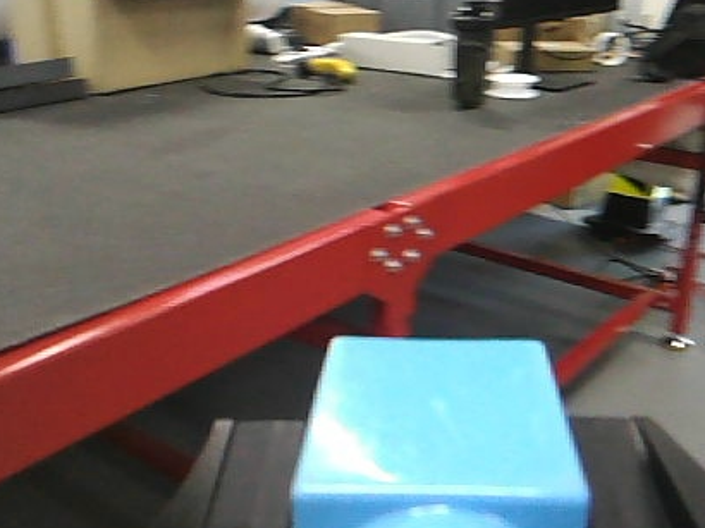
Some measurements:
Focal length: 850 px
Which is the far one, the point at (501, 310) or the point at (308, 492)?
the point at (501, 310)

Which is the far one, the light blue block located at (439, 460) or the point at (214, 336)?
the point at (214, 336)

Which is the far one, the cardboard box located at (122, 11) or the point at (614, 456)?
the cardboard box located at (122, 11)

Which is the far one, the point at (676, 308) or the point at (282, 190)?
the point at (676, 308)

what depth is the point at (391, 61) at
1671 mm

